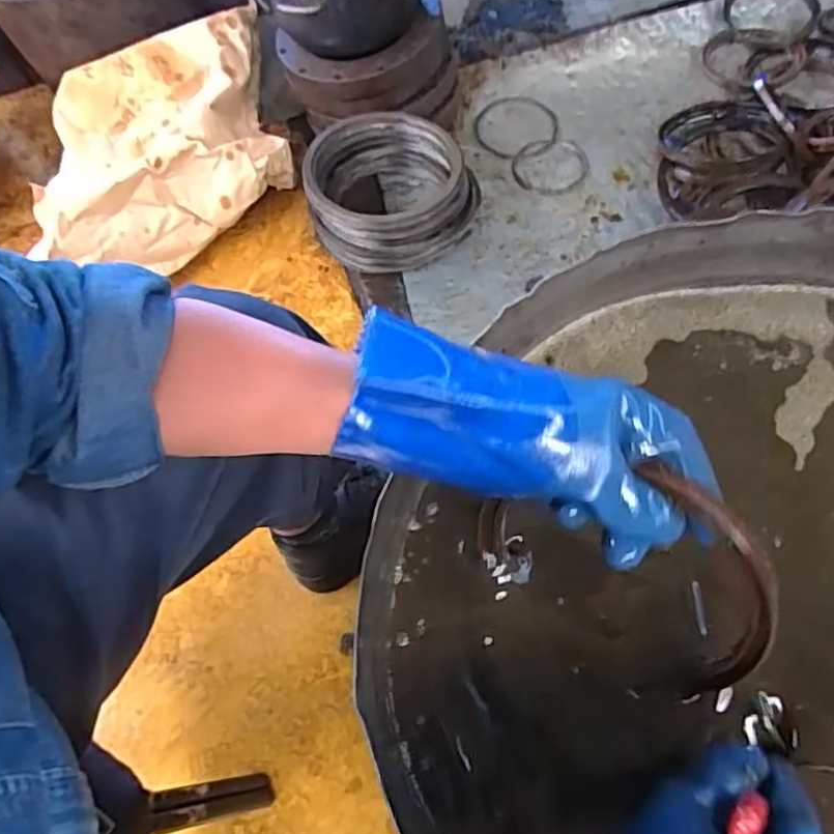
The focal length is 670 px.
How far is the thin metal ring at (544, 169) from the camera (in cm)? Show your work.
Endpoints: (509, 166), (589, 166)
Actual size ≈ 12.3 cm
Size in pixels = 589 - 509 = 80 px
Depth = focal length × actual size / size in pixels = 670 × 12.3 / 80 = 103.0 cm
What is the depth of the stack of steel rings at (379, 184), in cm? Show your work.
Endpoints: (303, 191), (479, 191)
Actual size ≈ 25.2 cm
Size in pixels = 479 - 303 = 176 px
Depth = focal length × actual size / size in pixels = 670 × 25.2 / 176 = 95.9 cm
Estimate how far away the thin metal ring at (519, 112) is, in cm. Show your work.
Endpoints: (471, 129), (560, 129)
Actual size ≈ 14.3 cm
Size in pixels = 560 - 471 = 89 px
Depth = focal length × actual size / size in pixels = 670 × 14.3 / 89 = 107.7 cm
